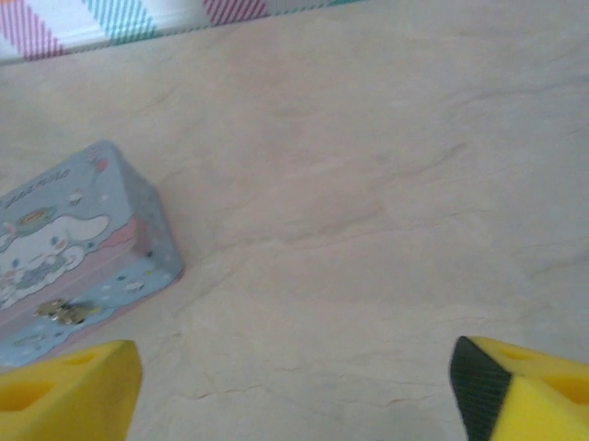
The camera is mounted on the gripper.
Q: Has the spot at pixel (570, 278) got more than 20in of space between it and the camera? Return a boolean.
A: False
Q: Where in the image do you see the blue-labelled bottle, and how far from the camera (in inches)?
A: I can't tell, because I don't see any blue-labelled bottle.
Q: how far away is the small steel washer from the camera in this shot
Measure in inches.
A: This image doesn't seem to have a small steel washer in it.
Q: If you measured from the camera, would the spot at pixel (566, 355) or the spot at pixel (164, 334) be closer?
A: The spot at pixel (566, 355) is in front.
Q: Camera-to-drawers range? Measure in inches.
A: I can't spot any drawers.
Q: Do you have the small gold catch in sight? Return a boolean.
A: True
